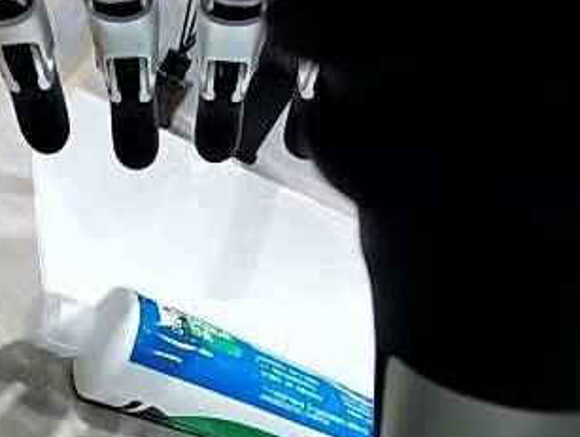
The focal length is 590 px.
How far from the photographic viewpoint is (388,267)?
0.072 metres

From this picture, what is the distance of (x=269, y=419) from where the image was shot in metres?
0.233

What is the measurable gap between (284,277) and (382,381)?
1.855 ft

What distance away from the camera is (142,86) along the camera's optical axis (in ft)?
0.572

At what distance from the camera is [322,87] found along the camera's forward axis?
6.8 centimetres

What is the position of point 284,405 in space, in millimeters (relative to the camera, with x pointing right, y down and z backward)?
(-3, 77, -240)

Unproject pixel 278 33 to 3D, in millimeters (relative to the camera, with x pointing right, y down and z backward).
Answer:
(-2, -22, -72)

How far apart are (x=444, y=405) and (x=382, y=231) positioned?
25 millimetres

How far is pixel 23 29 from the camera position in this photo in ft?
0.458

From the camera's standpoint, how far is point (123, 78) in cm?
16.9

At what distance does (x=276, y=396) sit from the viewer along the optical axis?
24.1cm

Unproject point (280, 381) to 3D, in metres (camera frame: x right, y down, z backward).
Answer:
(-0.004, 0.069, -0.249)

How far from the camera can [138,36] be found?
0.158 meters

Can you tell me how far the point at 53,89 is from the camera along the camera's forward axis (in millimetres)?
163
